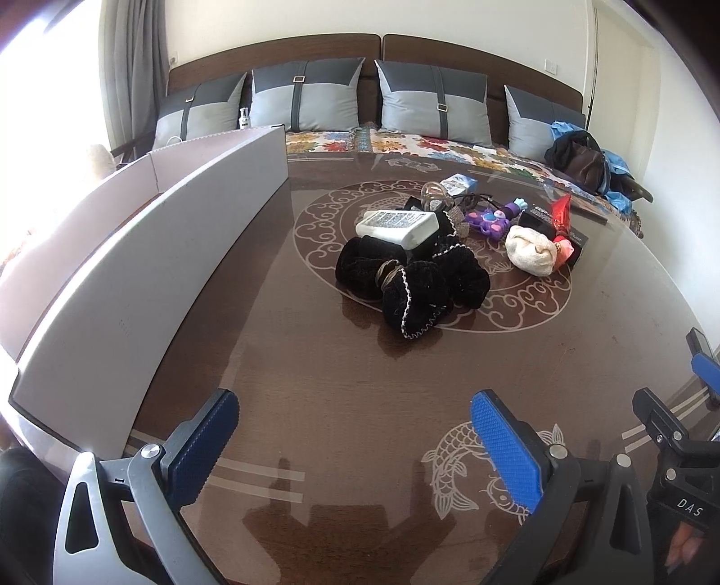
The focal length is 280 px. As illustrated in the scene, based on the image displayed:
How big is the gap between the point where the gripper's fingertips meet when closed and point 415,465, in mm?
67

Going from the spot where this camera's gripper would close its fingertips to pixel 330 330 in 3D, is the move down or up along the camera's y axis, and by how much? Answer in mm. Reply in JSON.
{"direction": "up", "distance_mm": 20}

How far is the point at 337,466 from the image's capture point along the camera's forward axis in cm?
14.2

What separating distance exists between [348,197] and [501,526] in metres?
0.409

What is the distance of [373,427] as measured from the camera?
0.159m

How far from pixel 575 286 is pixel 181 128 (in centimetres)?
169.1

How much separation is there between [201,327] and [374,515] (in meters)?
0.192

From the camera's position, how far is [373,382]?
0.181 meters

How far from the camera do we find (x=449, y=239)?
224 mm

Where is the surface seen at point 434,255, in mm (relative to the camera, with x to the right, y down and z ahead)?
(71, -49, 230)

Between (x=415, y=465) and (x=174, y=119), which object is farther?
(x=174, y=119)

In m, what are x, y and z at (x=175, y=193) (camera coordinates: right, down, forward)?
(-0.141, -0.095, 0.173)

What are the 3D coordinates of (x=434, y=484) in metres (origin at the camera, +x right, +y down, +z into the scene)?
(0.047, 0.099, 0.133)

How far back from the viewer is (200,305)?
0.227 m

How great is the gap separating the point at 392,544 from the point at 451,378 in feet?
0.384

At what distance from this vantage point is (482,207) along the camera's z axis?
0.380 m

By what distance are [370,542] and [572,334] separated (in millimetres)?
249

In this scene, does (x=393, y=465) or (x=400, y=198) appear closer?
(x=393, y=465)

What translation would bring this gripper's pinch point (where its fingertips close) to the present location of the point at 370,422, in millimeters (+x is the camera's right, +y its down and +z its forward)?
(11, 33, 31)

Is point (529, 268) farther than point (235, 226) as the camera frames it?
No

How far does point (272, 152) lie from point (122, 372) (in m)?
0.351

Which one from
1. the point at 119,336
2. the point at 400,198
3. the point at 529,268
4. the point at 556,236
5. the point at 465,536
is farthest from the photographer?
the point at 400,198

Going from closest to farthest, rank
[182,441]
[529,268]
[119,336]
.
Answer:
[182,441] → [119,336] → [529,268]

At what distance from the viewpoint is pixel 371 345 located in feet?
0.662

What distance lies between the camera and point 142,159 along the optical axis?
35.1 centimetres

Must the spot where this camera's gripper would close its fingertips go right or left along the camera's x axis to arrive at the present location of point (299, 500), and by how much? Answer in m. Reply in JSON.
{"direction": "left", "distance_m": 0.029}

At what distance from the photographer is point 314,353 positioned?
19.6 centimetres
